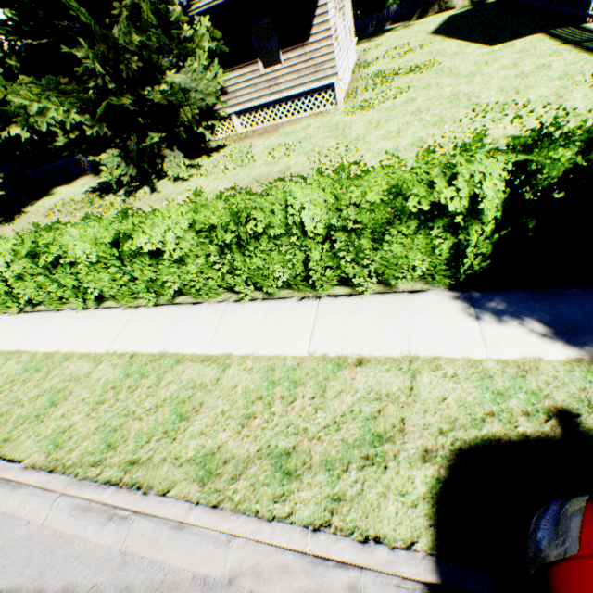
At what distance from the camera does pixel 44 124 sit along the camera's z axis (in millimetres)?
9008

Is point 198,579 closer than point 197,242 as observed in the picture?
Yes

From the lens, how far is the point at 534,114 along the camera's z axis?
755 cm

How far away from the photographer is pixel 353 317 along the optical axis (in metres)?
4.50

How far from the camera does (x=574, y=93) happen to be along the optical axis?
773cm

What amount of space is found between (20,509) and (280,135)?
13.2 metres

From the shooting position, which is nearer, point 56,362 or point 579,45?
point 56,362

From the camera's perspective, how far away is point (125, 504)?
3506 millimetres

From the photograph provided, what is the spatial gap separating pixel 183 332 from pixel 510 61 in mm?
14571

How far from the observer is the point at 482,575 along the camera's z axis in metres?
2.34

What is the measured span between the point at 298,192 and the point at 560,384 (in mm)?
3697

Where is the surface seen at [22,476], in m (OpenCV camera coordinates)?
(-3.86, 2.54, 4.18)

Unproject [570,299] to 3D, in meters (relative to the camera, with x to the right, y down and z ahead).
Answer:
(3.44, 0.04, 3.73)

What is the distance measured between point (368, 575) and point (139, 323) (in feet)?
17.6

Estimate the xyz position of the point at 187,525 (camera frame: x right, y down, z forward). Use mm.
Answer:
(-1202, 2532, 3273)

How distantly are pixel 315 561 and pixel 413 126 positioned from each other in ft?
34.9

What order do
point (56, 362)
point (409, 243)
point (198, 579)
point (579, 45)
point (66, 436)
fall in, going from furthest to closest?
point (579, 45) > point (56, 362) > point (66, 436) > point (409, 243) > point (198, 579)

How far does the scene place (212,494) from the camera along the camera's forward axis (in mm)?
3312

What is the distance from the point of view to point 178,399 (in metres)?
4.34

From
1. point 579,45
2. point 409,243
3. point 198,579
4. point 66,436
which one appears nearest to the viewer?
point 198,579

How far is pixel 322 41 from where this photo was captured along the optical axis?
11445mm

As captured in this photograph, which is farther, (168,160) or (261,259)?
(168,160)

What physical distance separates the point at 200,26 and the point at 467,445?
52.9ft
